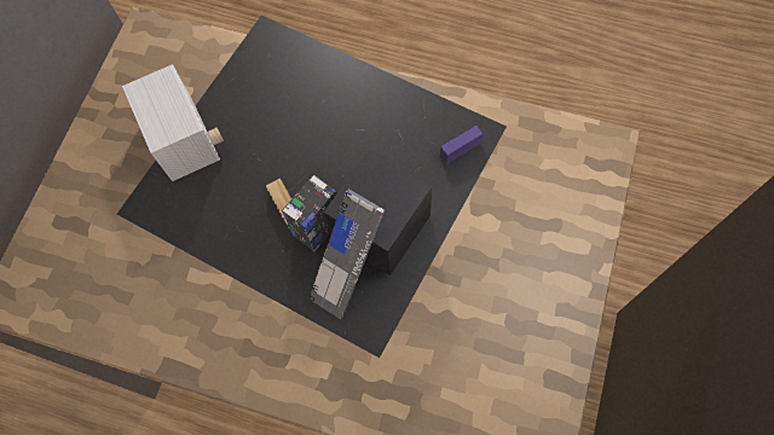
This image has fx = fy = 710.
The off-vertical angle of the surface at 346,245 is 37 degrees.
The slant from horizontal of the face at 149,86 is 0 degrees.
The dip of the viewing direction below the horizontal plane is 69 degrees.
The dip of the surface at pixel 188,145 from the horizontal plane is 90 degrees.
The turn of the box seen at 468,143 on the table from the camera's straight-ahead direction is 62 degrees.
